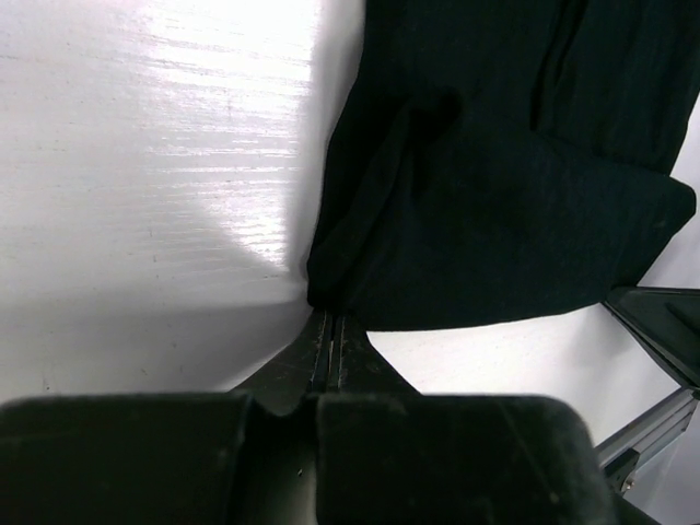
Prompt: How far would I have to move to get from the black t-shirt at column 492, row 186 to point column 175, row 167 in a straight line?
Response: Around 11.6 cm.

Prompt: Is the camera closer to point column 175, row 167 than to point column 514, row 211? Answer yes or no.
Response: Yes.

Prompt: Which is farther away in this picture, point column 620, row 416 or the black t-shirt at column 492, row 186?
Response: Point column 620, row 416.

